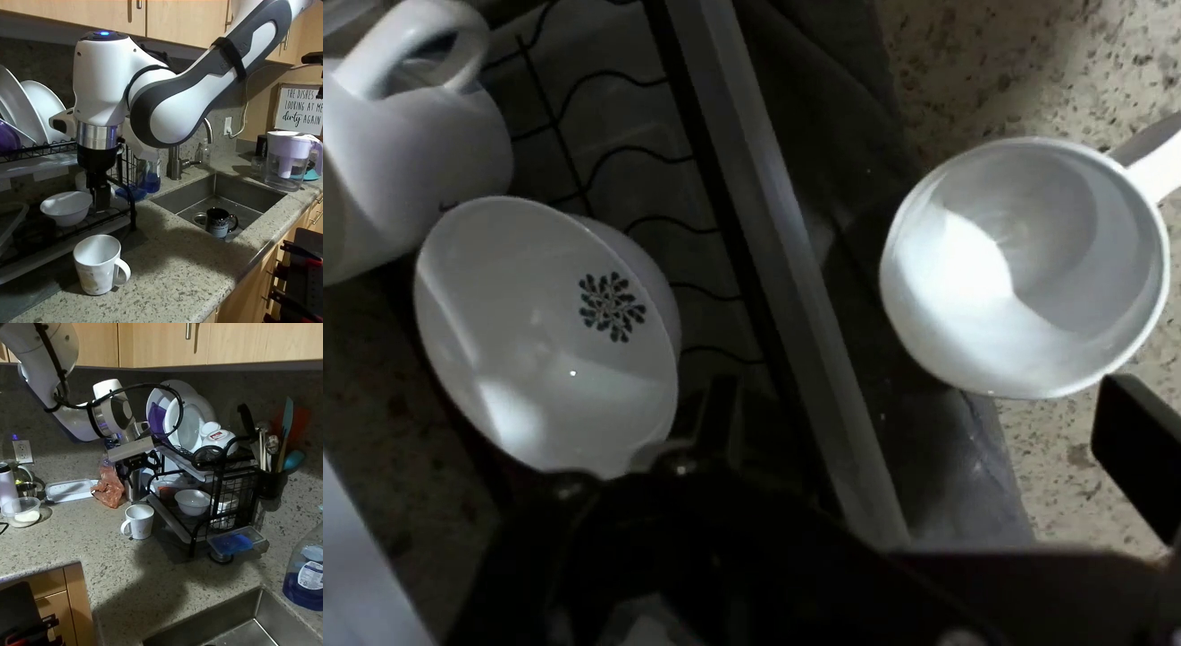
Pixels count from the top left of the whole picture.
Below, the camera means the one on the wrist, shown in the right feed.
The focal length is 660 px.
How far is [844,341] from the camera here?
0.382 m

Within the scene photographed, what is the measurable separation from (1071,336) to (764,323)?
0.140 meters

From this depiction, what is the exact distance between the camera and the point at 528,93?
1.130ft

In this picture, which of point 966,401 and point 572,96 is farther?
point 966,401

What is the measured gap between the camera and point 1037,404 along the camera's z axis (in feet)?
1.205

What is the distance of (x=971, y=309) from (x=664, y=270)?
0.535 feet

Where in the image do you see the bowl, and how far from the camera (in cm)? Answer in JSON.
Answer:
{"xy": [547, 346], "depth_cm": 37.9}

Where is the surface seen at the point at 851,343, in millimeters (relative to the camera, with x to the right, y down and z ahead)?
(59, 12, 381)

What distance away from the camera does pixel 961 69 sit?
31.2 centimetres

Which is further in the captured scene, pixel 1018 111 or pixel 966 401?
pixel 966 401

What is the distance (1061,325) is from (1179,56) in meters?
0.127

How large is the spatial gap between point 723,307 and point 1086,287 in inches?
7.12

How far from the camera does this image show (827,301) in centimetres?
33.9

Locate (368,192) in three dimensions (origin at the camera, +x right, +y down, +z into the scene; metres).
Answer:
(-0.156, -0.054, 0.279)

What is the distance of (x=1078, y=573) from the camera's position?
0.290ft

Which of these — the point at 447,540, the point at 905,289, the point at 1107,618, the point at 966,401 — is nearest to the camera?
the point at 1107,618

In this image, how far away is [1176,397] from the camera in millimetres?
334

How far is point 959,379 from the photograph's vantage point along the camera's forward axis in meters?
0.274
